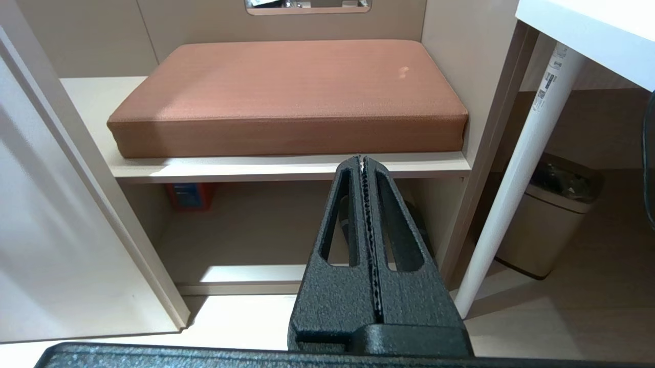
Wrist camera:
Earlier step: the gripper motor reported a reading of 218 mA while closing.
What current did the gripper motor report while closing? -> 218 mA
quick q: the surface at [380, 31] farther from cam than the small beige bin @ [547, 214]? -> Yes.
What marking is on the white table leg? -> A barcode label
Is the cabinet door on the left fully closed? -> No, the cabinet door is standing open.
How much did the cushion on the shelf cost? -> The photo can't show what the cushion cost.
